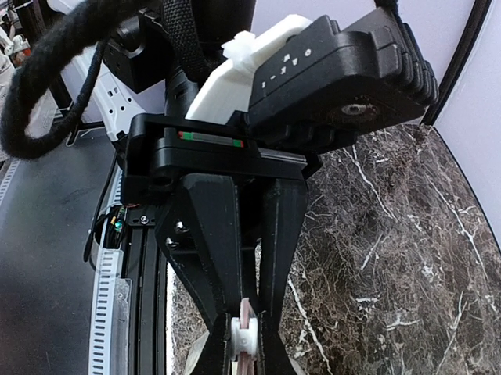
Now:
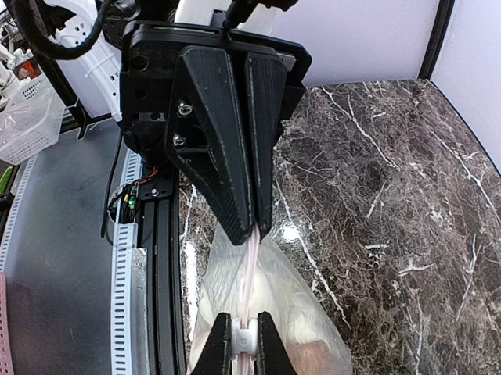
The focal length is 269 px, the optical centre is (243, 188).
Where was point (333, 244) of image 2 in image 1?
[324, 294]
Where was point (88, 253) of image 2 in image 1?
[69, 274]
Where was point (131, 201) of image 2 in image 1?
[117, 224]
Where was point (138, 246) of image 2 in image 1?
[122, 275]
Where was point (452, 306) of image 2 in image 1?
[433, 361]
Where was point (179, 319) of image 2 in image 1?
[162, 357]
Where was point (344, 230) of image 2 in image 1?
[337, 281]
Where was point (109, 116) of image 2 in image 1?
[103, 126]
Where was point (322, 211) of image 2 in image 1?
[317, 259]
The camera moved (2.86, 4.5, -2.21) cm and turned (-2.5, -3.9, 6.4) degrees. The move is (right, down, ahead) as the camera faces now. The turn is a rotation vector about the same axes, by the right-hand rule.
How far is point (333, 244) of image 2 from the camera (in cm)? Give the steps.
Match in image 1: (324, 294)
Lens distortion: too large to triangulate
Depth: about 40.3 cm
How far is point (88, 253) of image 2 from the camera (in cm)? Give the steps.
Match in image 1: (69, 274)
Lens distortion: too large to triangulate
Depth: about 43.6 cm
